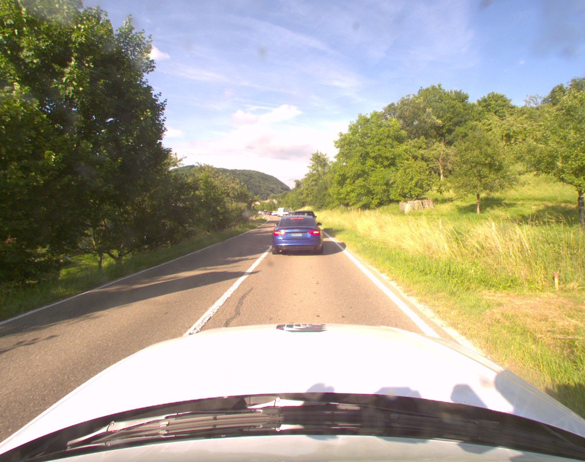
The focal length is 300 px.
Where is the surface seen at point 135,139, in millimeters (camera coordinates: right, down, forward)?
(-4547, -2627, 8684)

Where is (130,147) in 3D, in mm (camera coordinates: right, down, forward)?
(-4633, -2351, 8579)

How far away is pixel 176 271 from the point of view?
7948 millimetres

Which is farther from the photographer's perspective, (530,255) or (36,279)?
(36,279)

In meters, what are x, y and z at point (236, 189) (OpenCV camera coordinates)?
(-6.96, -5.18, 37.69)

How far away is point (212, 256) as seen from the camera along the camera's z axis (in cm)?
1063

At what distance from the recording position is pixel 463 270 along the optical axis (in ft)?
20.5

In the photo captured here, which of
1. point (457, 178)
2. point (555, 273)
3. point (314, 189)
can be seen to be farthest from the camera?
point (314, 189)

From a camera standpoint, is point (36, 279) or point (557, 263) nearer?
point (557, 263)

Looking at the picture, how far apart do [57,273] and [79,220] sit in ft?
5.16

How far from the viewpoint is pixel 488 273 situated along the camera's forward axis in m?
6.40

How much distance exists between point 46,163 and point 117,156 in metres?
2.74

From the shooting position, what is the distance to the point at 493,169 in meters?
18.1

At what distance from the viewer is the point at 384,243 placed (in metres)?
11.3

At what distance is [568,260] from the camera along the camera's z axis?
6649 mm

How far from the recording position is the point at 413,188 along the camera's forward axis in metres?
25.7

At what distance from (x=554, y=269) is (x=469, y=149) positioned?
14.2 meters

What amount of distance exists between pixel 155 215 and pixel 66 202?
308 inches

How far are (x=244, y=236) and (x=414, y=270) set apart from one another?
1393cm

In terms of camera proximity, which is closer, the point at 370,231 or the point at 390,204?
the point at 370,231

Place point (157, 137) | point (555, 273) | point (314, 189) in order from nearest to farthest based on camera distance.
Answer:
point (555, 273), point (157, 137), point (314, 189)

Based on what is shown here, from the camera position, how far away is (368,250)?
1047 centimetres

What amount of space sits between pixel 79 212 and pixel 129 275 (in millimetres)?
1915
